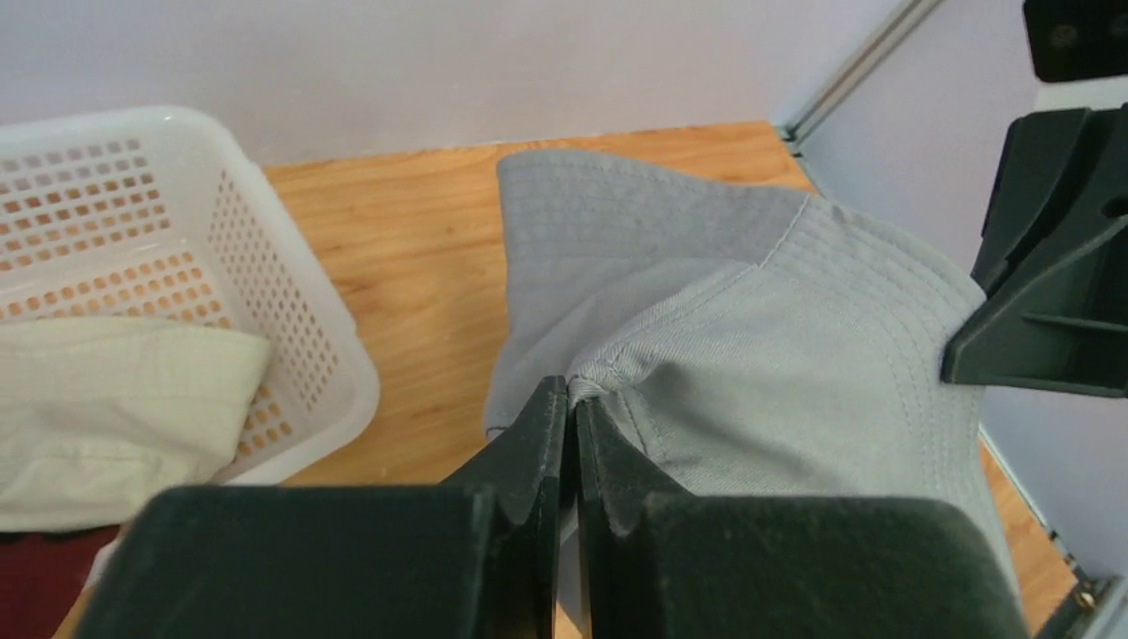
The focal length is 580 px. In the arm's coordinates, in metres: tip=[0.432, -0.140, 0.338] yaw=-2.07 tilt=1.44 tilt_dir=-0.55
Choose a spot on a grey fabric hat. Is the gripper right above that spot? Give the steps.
Grey fabric hat: at (734, 309)
Spot straight below the gripper: (571, 396)
Offset right in the picture ~ 0.040 m
Offset up in the picture ~ 0.025 m
Picture right, in the arm's axes = (cos(yaw), sin(yaw)) = (cos(-2.07), sin(-2.07)) = (-0.479, -0.878)
Picture up, in the arm's axes = (-sin(yaw), cos(yaw)) = (0.878, -0.479)
Move = offset right * picture right + offset up * picture up = 0.040 * (-0.479, -0.878) + 0.025 * (0.878, -0.479) = (0.003, -0.047) m
Goal = tip + move = (0.432, -0.140) + (0.003, -0.047) = (0.435, -0.187) m
Distance to move = sqrt(0.003**2 + (-0.047)**2) = 0.047 m
Lined up (within 0.02 m)? 0.047 >= 0.02, so no
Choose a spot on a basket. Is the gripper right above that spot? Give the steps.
Basket: at (150, 232)
Spot straight below the gripper: (571, 396)
Offset right in the picture ~ -0.237 m
Offset up in the picture ~ 0.215 m
Picture right, in the arm's axes = (cos(yaw), sin(yaw)) = (cos(-2.07), sin(-2.07)) = (-0.479, -0.878)
Picture up, in the arm's axes = (-sin(yaw), cos(yaw)) = (0.878, -0.479)
Move = offset right * picture right + offset up * picture up = -0.237 * (-0.479, -0.878) + 0.215 * (0.878, -0.479) = (0.302, 0.105) m
Goal = tip + move = (0.432, -0.140) + (0.302, 0.105) = (0.734, -0.035) m
Distance to move = sqrt(0.302**2 + 0.105**2) = 0.320 m
Lined up (within 0.02 m)? 0.320 >= 0.02, so no
